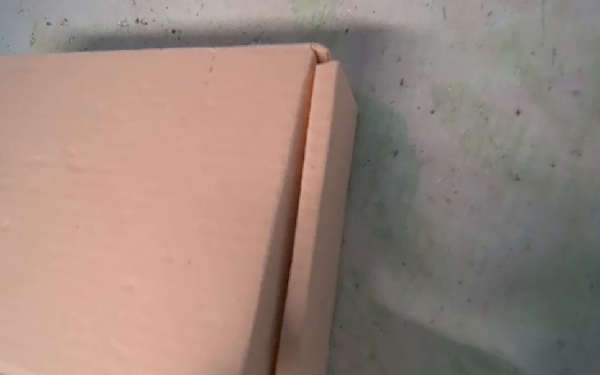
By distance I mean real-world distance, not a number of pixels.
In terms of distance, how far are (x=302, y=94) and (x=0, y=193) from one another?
110 millimetres

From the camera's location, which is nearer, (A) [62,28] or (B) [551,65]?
(B) [551,65]

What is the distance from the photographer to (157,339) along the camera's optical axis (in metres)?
0.105

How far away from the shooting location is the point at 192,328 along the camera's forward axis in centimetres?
10.3

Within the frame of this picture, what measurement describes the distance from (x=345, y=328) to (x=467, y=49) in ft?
0.320

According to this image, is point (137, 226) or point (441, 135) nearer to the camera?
point (137, 226)

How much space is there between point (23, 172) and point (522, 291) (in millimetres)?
167

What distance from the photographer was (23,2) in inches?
8.96

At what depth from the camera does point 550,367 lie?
12.5cm

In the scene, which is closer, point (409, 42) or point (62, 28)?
point (409, 42)

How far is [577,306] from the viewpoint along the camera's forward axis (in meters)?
0.125

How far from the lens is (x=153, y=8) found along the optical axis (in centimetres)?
19.5

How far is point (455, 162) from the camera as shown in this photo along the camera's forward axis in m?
0.142

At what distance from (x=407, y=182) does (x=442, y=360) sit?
0.055 metres

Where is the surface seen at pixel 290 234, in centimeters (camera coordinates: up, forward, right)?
(-1.2, 11.2, -0.3)

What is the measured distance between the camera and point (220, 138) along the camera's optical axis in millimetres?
120

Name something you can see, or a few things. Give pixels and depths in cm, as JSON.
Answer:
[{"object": "box", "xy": [120, 220], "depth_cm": 12.2}]

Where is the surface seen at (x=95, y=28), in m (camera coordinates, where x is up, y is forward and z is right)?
(0.072, 0.206, -0.100)
